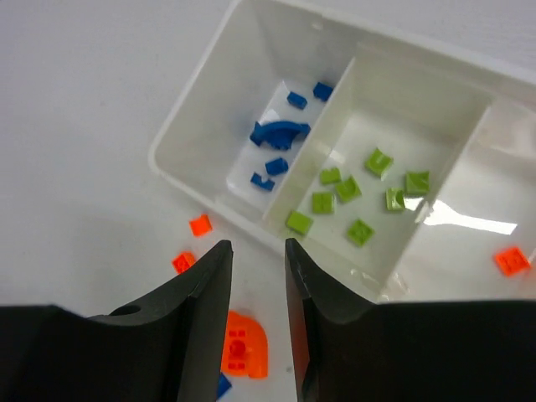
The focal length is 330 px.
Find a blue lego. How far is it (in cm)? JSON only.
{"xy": [276, 167], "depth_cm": 28.2}
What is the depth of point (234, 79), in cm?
25.4
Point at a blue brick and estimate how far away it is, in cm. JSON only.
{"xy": [295, 100], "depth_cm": 28.8}
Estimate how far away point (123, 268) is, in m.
0.332
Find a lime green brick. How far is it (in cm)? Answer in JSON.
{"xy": [298, 222], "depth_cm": 26.5}
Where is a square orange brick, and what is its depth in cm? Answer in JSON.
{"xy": [511, 260], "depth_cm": 22.6}
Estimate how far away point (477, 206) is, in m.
0.238
